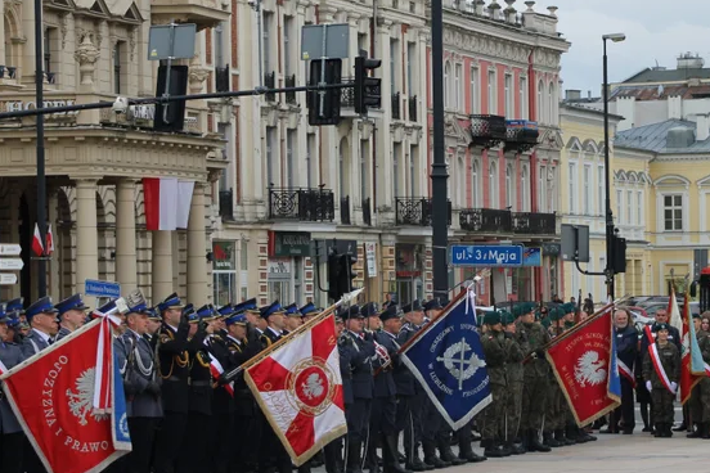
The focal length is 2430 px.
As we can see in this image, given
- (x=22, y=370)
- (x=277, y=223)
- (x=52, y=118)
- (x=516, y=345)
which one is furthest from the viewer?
(x=277, y=223)

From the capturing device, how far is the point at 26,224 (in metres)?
55.1

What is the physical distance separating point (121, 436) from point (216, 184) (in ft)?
151

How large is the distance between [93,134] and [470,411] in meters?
24.4

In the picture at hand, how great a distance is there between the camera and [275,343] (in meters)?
23.3

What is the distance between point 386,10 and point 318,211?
387 inches

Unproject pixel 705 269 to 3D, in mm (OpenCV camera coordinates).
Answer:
(10137, 948, 70137)

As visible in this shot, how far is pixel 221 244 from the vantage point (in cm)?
6570

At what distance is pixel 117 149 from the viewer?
51.4 metres

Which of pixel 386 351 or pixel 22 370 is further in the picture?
pixel 386 351

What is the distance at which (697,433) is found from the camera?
1299 inches

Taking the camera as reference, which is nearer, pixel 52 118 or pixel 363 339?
pixel 363 339

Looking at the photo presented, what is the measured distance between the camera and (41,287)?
4627cm

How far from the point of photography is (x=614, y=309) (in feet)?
102

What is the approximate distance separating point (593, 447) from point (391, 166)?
158ft

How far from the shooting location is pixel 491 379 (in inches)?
1135

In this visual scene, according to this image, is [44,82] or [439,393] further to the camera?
[44,82]

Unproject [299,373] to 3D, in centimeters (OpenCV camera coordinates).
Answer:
(-54, 132, 2341)

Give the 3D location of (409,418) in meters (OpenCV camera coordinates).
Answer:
(0.59, 1.98, 26.42)

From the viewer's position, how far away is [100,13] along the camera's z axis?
57.2 m

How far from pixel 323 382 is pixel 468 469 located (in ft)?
12.4

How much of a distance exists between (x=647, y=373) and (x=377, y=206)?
43842 millimetres

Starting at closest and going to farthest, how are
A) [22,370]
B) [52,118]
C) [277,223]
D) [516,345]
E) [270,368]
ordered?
[22,370] → [270,368] → [516,345] → [52,118] → [277,223]
